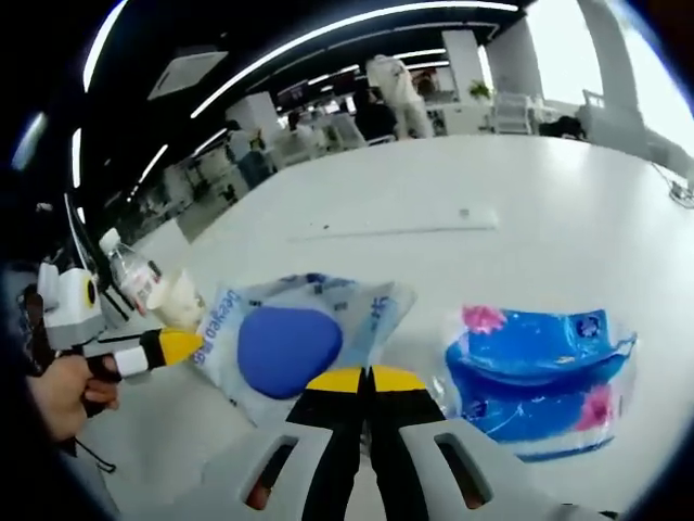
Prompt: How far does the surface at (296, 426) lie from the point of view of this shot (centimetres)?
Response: 6.0

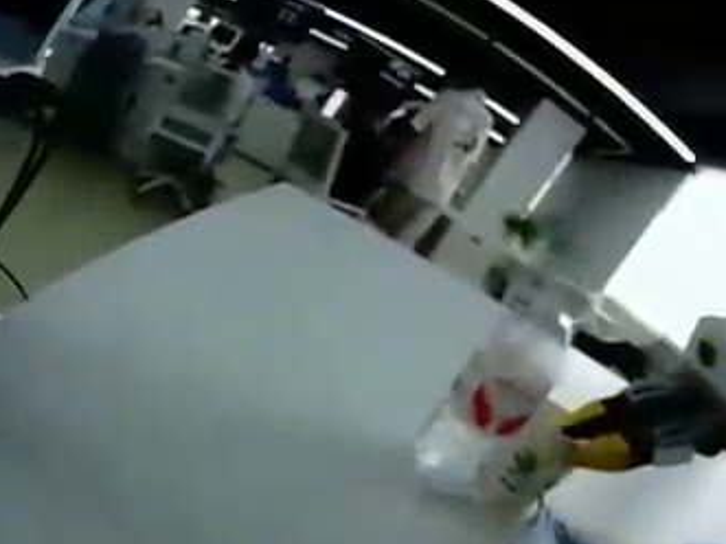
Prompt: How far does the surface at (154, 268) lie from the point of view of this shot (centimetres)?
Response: 41.6

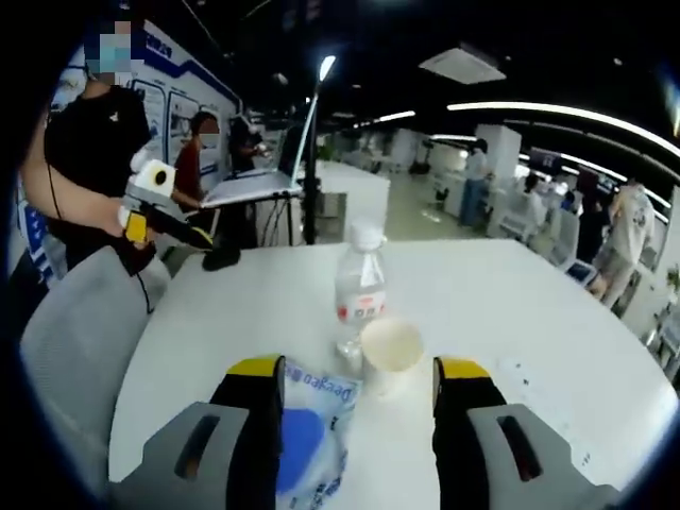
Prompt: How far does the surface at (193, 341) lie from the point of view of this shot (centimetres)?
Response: 26.5

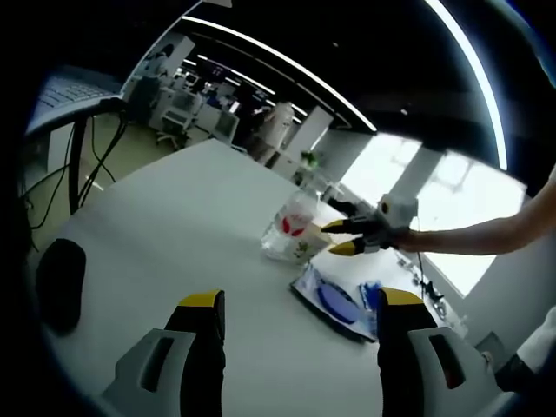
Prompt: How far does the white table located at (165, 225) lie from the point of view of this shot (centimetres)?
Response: 23.7

